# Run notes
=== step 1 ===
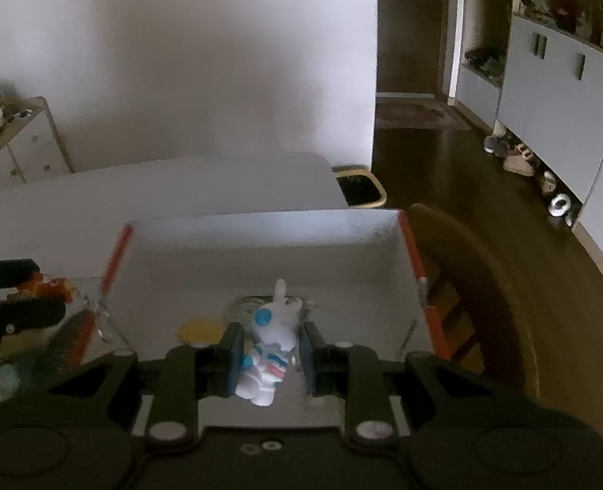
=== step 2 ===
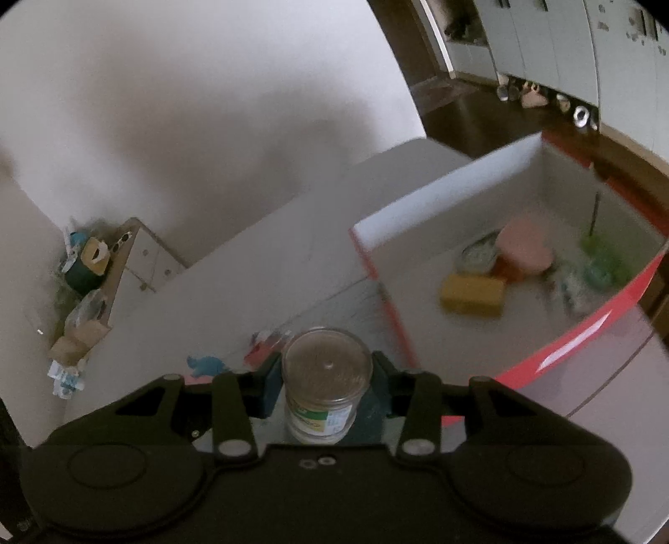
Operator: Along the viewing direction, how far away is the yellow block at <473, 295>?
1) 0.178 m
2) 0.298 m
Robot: 2
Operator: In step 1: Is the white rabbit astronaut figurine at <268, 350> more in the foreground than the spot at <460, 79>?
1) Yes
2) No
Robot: 1
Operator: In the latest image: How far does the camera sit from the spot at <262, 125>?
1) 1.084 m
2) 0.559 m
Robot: 1
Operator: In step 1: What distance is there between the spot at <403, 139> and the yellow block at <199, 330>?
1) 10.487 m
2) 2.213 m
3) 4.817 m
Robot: 2
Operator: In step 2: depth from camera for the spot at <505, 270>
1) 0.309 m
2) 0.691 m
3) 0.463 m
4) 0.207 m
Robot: 1
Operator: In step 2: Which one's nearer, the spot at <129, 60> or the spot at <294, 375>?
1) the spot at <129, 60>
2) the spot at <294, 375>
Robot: 2
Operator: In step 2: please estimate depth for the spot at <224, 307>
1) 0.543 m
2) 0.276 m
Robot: 1
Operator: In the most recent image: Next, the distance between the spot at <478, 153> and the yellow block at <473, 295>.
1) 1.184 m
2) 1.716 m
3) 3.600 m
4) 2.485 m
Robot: 2
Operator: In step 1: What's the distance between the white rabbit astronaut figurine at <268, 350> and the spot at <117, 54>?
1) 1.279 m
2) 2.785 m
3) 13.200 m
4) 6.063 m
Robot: 1
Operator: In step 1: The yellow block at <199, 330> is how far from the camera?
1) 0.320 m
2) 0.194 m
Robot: 1
